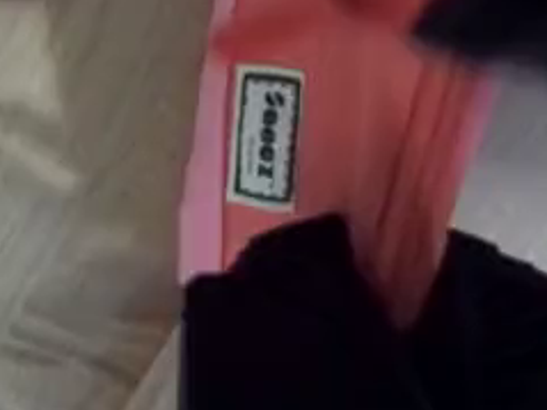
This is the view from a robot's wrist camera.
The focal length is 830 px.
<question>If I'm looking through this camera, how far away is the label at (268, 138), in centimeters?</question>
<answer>19.7 centimeters</answer>
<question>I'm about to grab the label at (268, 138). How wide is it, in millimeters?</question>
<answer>17 millimeters</answer>
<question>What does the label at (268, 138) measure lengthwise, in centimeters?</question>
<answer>3.4 centimeters</answer>
